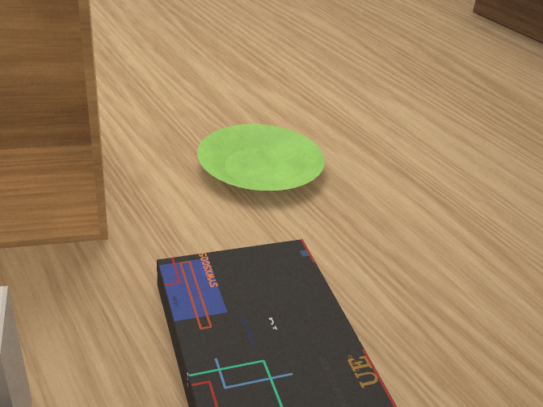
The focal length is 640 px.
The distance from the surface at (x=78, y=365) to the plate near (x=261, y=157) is 352 mm.
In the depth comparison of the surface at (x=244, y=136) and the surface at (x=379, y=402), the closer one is the surface at (x=379, y=402).
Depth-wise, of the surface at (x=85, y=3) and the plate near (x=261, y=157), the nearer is the surface at (x=85, y=3).
